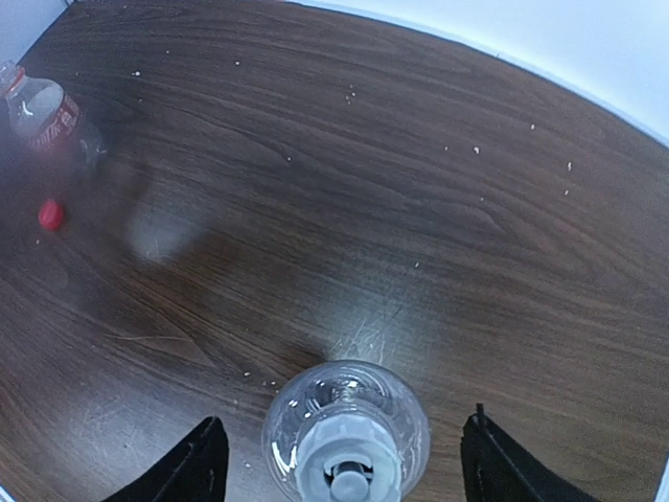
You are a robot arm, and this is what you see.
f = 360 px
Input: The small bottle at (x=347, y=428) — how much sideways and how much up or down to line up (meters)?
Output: right by 0.001 m, then up by 0.002 m
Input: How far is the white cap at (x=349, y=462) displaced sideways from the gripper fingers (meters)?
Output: right by 0.001 m
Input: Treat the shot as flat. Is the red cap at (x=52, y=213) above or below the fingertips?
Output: above
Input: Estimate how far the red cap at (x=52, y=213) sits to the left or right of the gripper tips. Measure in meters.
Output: left by 0.307 m
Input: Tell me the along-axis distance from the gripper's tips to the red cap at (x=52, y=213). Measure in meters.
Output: 0.217 m
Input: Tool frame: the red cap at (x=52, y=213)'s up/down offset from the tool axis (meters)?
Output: up by 0.005 m
